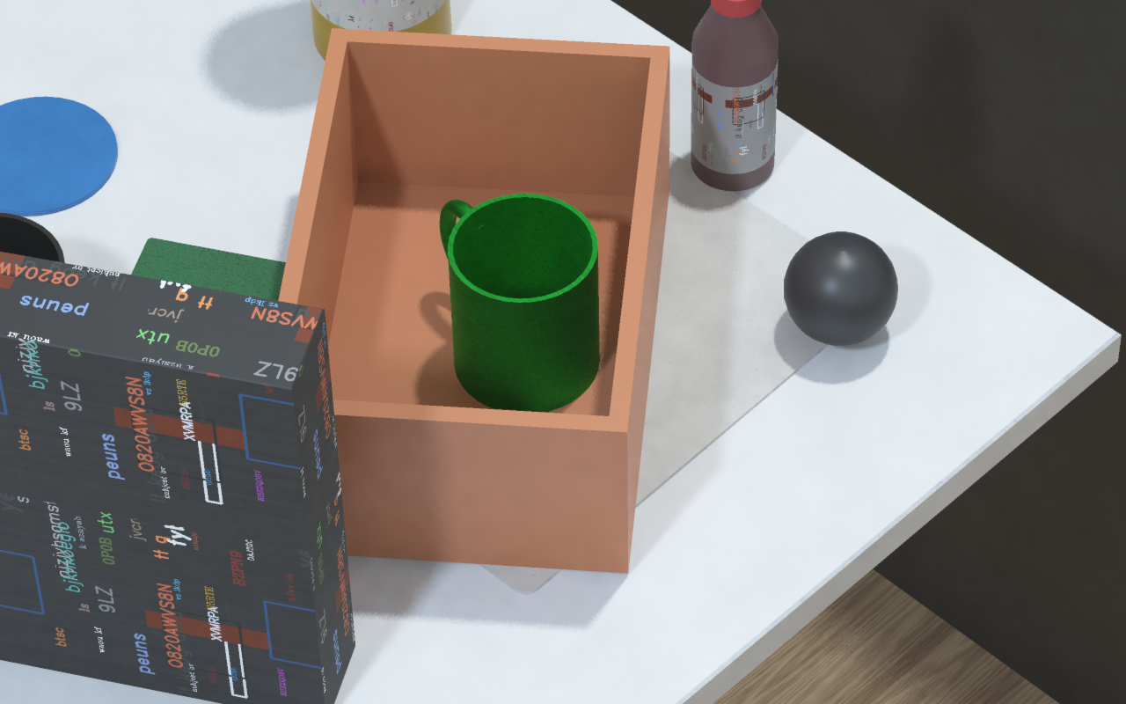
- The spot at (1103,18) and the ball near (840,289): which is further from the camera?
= spot at (1103,18)
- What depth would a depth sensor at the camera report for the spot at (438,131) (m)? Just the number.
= 2.34
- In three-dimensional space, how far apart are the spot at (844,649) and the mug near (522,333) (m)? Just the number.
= 1.00
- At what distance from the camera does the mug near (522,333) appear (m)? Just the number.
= 2.20
